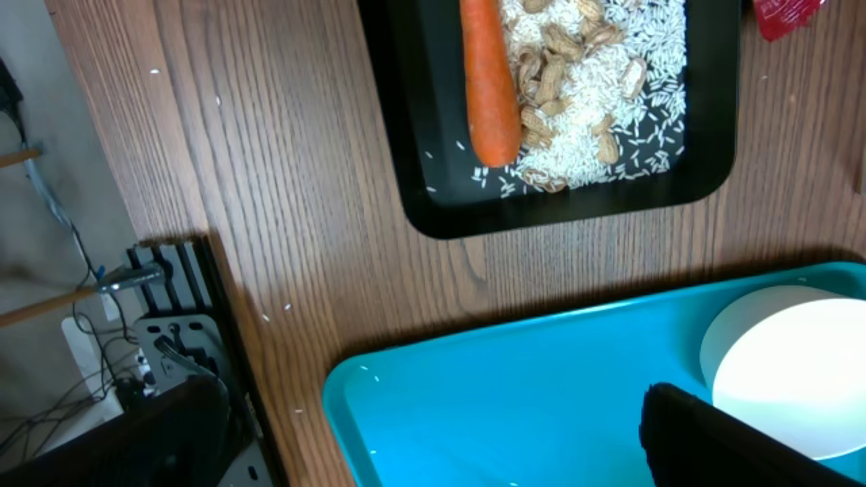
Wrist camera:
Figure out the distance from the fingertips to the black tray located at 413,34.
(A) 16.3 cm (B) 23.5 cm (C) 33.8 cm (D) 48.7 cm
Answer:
(B) 23.5 cm
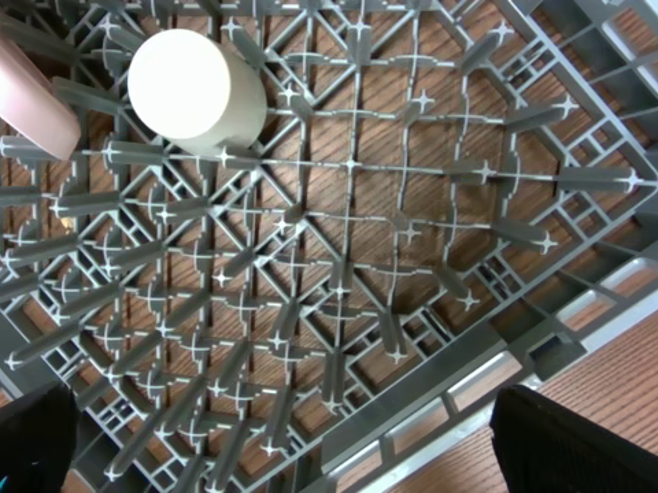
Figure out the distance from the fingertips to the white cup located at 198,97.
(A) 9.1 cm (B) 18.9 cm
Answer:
(B) 18.9 cm
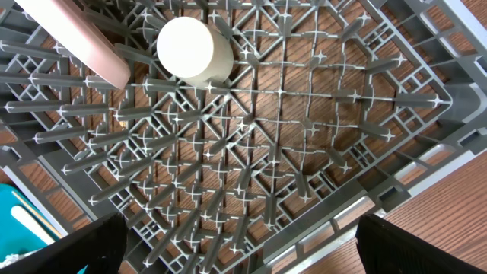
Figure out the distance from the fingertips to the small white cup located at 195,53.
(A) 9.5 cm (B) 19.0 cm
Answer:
(B) 19.0 cm
